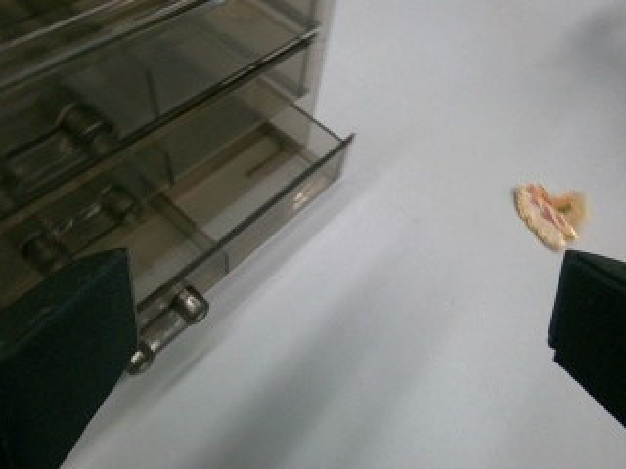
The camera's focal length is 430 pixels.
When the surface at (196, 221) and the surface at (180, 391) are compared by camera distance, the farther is the surface at (196, 221).
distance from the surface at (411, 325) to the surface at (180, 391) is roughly 3.9 inches
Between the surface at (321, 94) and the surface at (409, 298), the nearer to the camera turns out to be the surface at (409, 298).
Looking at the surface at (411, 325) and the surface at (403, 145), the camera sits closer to the surface at (411, 325).
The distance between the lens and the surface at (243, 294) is 7.2 inches.
